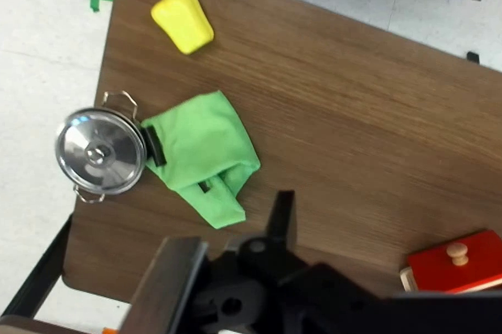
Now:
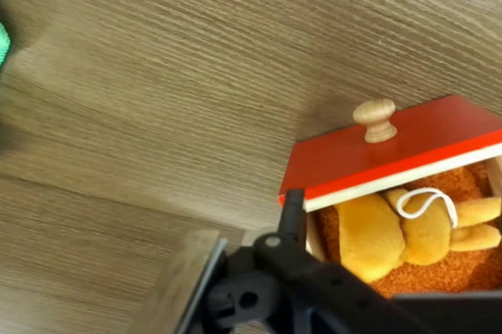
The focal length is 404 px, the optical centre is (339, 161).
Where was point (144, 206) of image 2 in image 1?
[314, 255]
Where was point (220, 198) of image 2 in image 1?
[356, 249]
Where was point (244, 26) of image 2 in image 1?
[378, 162]
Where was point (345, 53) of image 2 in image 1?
[427, 174]
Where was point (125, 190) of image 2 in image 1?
[305, 246]
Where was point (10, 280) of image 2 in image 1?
hidden
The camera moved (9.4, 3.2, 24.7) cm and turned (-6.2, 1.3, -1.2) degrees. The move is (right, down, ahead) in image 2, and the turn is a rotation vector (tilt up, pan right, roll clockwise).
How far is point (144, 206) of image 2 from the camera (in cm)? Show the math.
In image 1: (314, 255)
Lens distortion: small
Without the rotation = (314, 255) rotated by (6.2, -1.3, 1.2) degrees = (304, 209)
Parallax in x = 304 - 144 = 160 px
Pixels from centre = 304 - 339 = -35 px
Depth = (focal length * move right - pixels from centre * move ahead) / parallax = (404 * 9.4 - (-35) * 24.7) / 160 = (3797.6 - (-864.5)) / 160 = 4662.1 / 160 = 29.1 cm
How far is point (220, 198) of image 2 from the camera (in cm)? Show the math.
In image 1: (356, 249)
Lens distortion: small
Without the rotation = (356, 249) rotated by (6.2, -1.3, 1.2) degrees = (345, 204)
Parallax in x = 345 - 220 = 125 px
Pixels from centre = 345 - 339 = 6 px
Depth = (focal length * move right - pixels from centre * move ahead) / parallax = (404 * 9.4 - 6 * 24.7) / 125 = (3797.6 - 148.2) / 125 = 3649.4 / 125 = 29.2 cm
